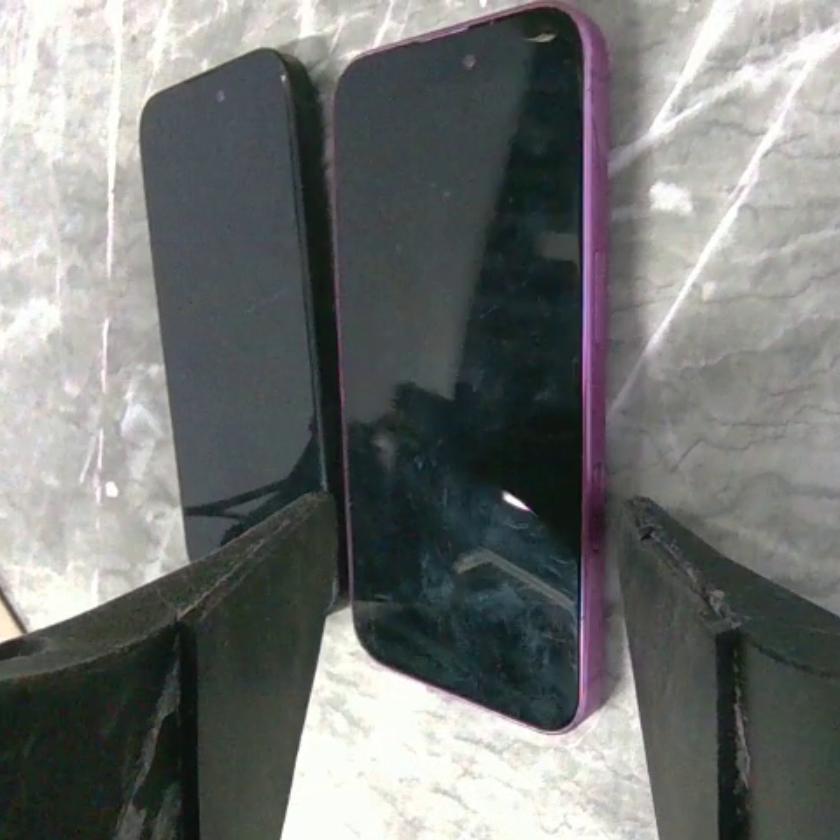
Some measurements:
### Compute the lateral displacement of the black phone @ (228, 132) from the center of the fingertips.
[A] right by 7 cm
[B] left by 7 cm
[B] left by 7 cm

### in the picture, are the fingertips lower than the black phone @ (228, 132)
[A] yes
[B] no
[A] yes

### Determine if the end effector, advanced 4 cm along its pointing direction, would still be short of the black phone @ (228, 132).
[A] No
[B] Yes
[B] Yes

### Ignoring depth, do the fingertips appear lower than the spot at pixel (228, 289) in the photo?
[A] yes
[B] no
[A] yes

